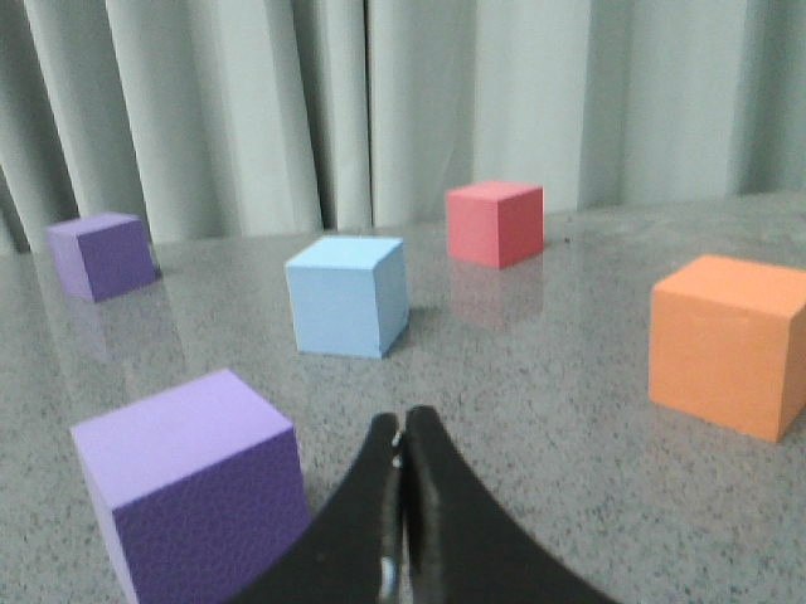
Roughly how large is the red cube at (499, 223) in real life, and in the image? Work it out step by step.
Actual span: about 8.4 cm
Edges: (447, 225), (542, 223)
Apparent span = sqrt((542 - 447)^2 + (225 - 223)^2) = 95 px
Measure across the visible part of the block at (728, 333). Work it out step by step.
Actual span: about 8.6 cm
Edges: (726, 425), (731, 258)
Apparent span = sqrt((731 - 726)^2 + (425 - 258)^2) = 167 px
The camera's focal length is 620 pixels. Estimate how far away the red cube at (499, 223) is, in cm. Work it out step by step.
Depth = focal length * actual span / apparent span = 620 * 8.4 / 95 = 54.8 cm
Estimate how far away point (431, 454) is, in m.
0.09
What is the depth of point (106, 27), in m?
0.68
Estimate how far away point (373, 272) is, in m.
0.37
